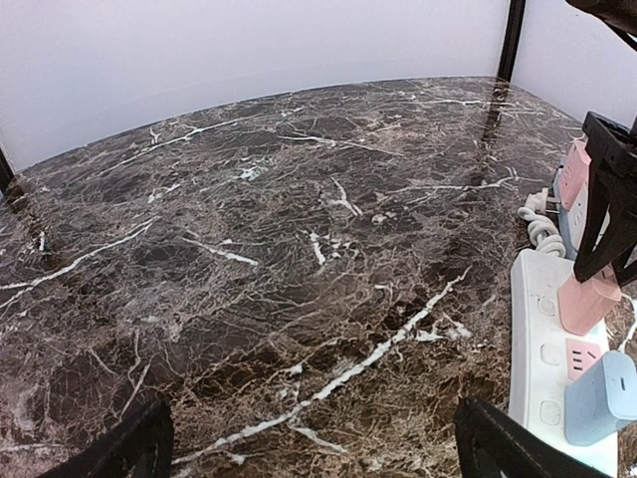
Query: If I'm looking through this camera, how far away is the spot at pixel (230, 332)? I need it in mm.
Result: about 239 millimetres
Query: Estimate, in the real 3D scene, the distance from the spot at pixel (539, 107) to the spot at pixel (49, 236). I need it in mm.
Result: about 891 millimetres
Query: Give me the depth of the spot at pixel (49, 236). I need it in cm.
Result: about 32.1 centimetres
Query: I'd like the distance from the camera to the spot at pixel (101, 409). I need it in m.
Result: about 0.188 metres
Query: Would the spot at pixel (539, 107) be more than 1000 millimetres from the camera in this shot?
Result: no
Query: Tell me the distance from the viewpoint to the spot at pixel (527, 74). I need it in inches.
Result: about 27.8 inches
